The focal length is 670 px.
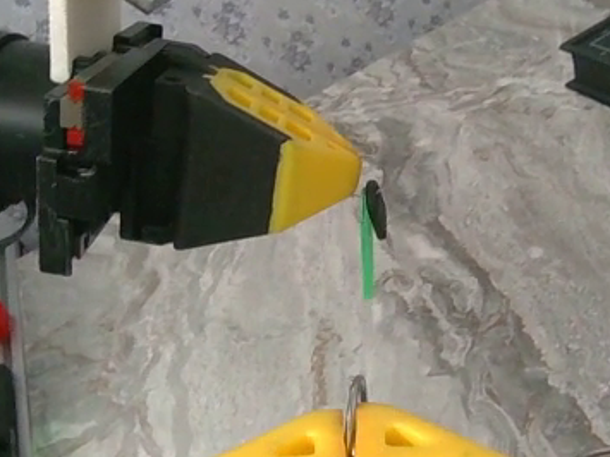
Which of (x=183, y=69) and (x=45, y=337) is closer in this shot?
(x=183, y=69)

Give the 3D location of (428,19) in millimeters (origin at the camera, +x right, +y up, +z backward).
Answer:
(154, 259, -812)

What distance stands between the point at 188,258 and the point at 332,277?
14.8cm

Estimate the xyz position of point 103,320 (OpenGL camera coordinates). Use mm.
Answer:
(-166, -75, -570)

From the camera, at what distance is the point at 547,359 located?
0.389 meters

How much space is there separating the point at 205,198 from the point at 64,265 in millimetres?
50

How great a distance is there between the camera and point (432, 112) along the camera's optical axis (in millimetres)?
626

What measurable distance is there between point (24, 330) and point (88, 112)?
0.456 metres

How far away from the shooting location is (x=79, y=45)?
0.215m

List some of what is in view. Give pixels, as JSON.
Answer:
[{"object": "green key", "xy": [368, 263]}]

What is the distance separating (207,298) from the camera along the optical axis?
0.543 meters

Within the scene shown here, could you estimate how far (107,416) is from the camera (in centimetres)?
48.6

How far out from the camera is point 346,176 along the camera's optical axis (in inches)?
9.53

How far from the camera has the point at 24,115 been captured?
22.4 centimetres

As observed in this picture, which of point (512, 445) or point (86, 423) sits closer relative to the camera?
point (512, 445)

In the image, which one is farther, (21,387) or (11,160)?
(21,387)

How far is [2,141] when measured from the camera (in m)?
0.227

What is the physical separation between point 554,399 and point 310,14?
1.723 ft
